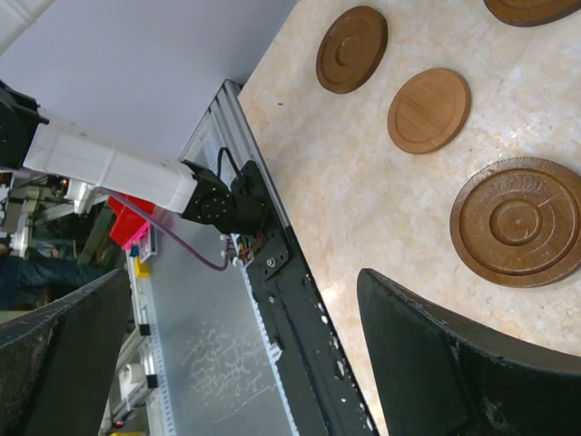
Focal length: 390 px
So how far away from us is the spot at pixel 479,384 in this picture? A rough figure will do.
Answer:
Approximately 0.07 m.
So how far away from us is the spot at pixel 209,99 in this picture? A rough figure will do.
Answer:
Approximately 0.79 m.
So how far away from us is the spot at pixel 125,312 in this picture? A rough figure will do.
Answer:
Approximately 0.13 m.
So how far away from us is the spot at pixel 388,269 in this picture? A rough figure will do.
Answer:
Approximately 0.44 m.
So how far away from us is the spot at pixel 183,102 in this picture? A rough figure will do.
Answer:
Approximately 0.77 m.
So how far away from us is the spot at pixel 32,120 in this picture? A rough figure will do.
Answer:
Approximately 0.36 m.
